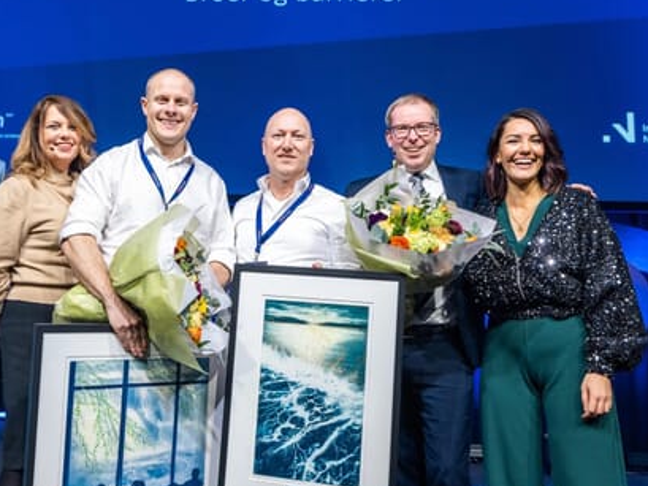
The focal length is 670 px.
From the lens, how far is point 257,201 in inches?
87.4

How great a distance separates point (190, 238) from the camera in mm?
1750

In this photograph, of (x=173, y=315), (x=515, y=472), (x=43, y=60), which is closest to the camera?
(x=173, y=315)

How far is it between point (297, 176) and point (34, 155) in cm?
90

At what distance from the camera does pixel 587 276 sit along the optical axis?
194 cm

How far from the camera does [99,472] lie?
5.79ft

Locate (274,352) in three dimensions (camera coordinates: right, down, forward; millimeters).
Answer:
(-133, 294, 1805)

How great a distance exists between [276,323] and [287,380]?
0.51ft

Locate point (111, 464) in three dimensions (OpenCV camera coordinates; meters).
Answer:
(-0.58, 0.60, 1.79)

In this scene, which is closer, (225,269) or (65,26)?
(225,269)

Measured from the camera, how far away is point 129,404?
1812 mm

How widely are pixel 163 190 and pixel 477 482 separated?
2.65 m

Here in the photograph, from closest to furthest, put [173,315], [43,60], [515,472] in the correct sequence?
[173,315] < [515,472] < [43,60]

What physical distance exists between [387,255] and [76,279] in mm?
956

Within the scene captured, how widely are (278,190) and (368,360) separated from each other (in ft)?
2.26

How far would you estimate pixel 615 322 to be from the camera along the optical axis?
189 cm

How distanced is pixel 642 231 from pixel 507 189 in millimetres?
2325

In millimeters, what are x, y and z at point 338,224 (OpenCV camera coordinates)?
(38, -54, 1934)

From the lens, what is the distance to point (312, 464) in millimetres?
1792

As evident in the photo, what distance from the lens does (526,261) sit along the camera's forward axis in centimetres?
192

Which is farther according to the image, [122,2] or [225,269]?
[122,2]

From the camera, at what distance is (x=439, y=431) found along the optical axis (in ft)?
7.09
